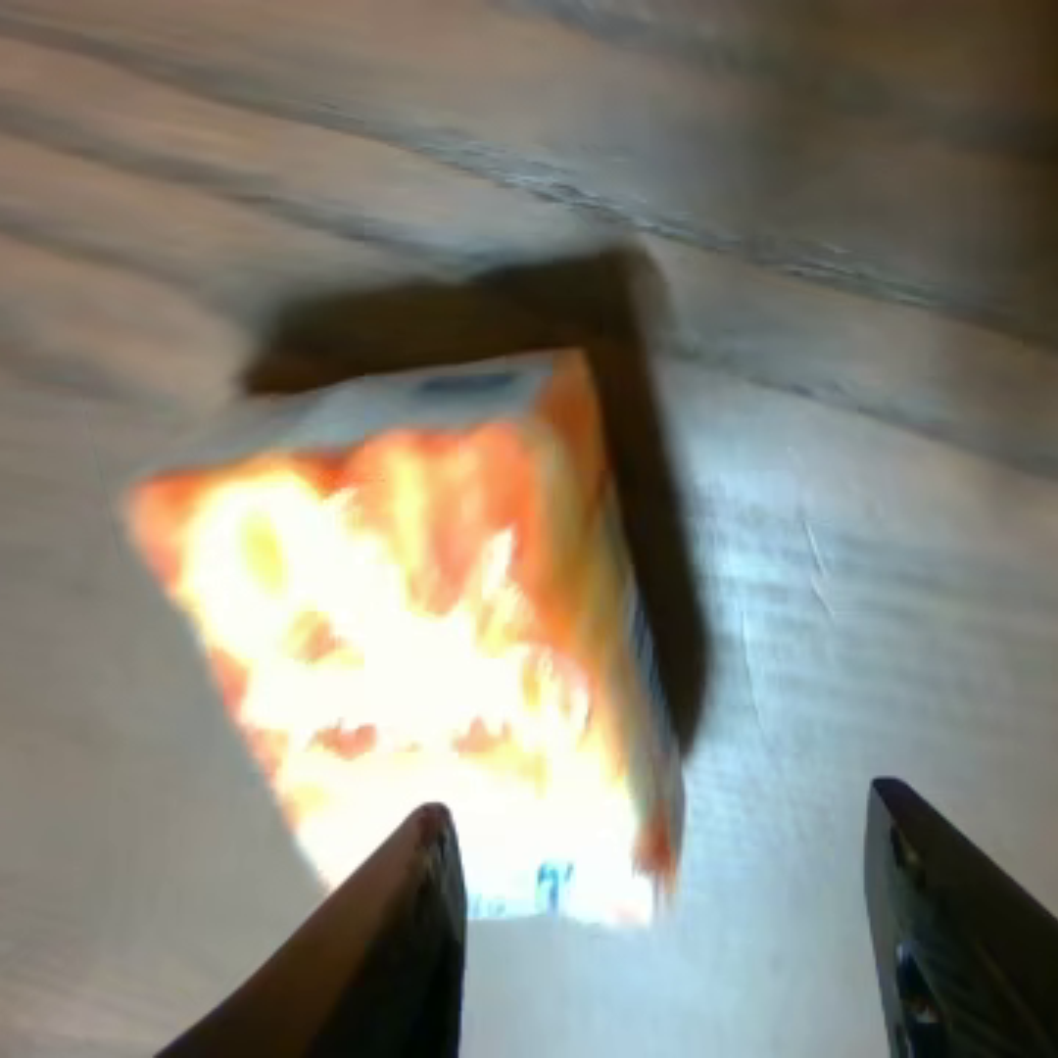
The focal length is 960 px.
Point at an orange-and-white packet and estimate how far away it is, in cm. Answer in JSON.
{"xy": [374, 530], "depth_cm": 10.4}
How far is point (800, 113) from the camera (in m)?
0.10
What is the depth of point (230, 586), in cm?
11.0
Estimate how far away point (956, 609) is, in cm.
12.5
